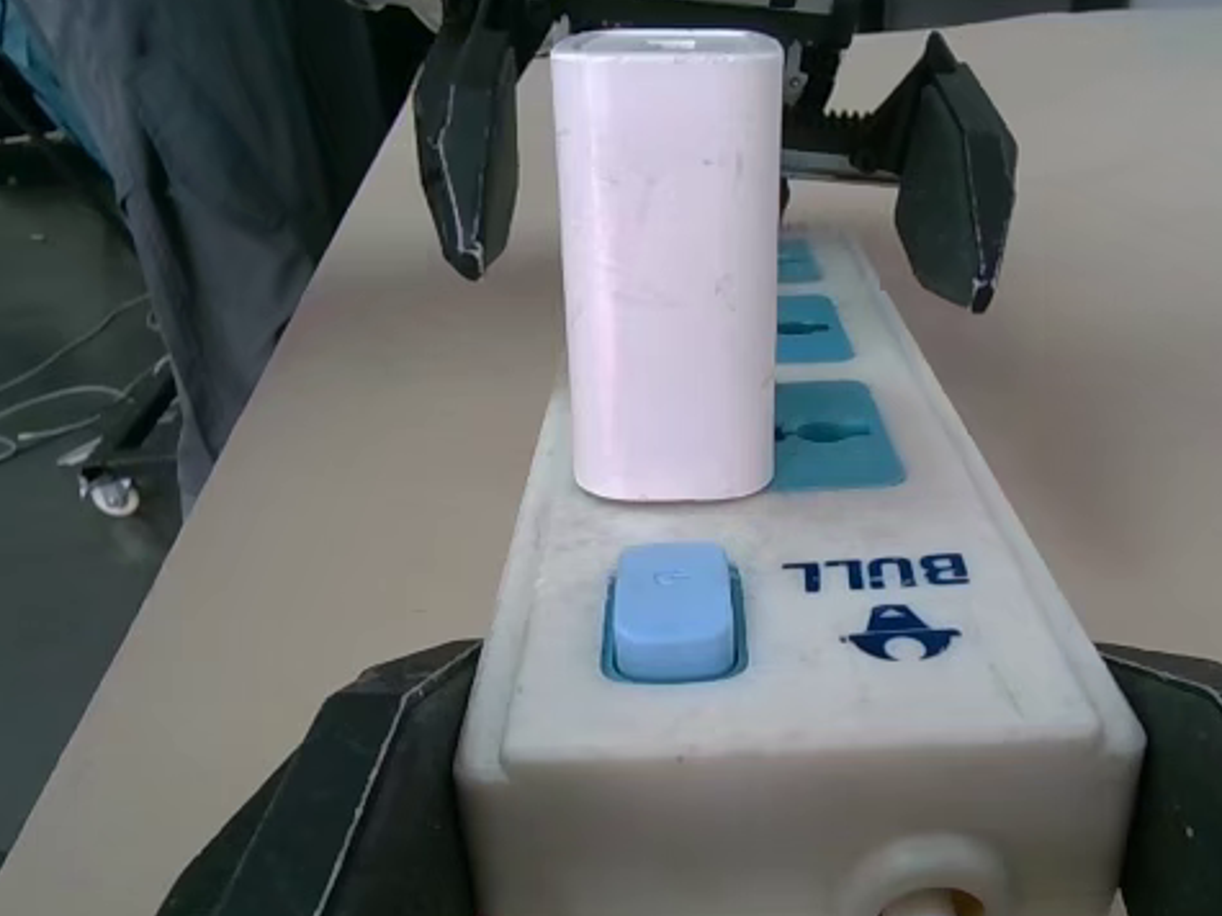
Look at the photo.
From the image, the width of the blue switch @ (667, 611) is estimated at 1.2 centimetres.
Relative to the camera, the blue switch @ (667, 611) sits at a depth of 8.9 centimetres.
